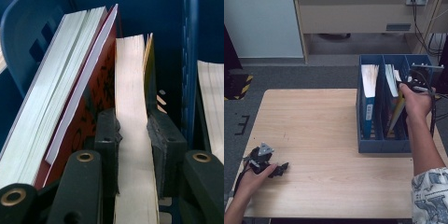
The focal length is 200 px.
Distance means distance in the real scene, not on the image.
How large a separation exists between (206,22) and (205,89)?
0.06m

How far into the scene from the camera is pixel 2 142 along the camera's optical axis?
0.14 meters

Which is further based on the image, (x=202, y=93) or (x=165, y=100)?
(x=165, y=100)

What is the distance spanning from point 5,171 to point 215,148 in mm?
92

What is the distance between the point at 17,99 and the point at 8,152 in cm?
6.8

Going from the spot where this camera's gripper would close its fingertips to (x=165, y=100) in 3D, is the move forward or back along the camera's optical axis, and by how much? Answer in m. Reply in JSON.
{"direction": "forward", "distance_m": 0.116}

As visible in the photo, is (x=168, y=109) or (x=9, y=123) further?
(x=168, y=109)

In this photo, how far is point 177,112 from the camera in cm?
23.9

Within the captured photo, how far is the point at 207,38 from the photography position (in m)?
0.16

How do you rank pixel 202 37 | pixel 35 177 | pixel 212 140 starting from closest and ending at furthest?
pixel 35 177, pixel 212 140, pixel 202 37

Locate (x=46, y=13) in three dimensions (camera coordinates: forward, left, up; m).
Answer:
(0.123, 0.040, 0.060)

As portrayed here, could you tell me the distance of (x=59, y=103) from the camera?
0.09 meters

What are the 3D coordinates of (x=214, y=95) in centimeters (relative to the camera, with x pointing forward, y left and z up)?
(11.4, -5.8, 0.9)

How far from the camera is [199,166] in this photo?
61 mm

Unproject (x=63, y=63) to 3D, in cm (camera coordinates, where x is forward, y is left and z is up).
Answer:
(10.7, 2.5, 2.5)

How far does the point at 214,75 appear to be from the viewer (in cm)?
12.3

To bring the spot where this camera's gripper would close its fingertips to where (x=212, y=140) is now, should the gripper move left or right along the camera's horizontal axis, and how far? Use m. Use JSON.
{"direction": "right", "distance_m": 0.040}

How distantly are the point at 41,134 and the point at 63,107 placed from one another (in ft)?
0.05

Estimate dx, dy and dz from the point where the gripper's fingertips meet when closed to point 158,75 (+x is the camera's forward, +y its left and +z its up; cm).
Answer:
(8.9, -3.6, 4.3)

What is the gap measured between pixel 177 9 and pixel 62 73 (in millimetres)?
101

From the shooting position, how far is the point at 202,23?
0.491 ft

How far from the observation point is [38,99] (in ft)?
0.31

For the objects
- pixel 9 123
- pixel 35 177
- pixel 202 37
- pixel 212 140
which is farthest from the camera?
pixel 202 37

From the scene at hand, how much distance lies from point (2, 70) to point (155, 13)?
114mm

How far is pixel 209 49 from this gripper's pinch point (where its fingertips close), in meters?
0.11

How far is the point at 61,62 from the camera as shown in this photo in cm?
10.9
